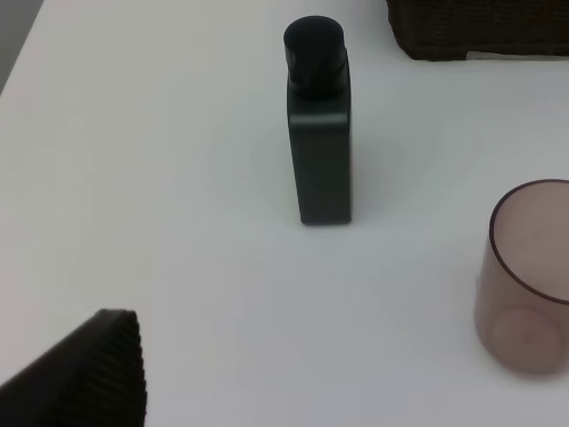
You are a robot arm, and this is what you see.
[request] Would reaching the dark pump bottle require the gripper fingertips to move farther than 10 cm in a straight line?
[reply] Yes.
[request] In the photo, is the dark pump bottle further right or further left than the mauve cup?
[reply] left
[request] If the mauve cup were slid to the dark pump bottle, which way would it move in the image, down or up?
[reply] up
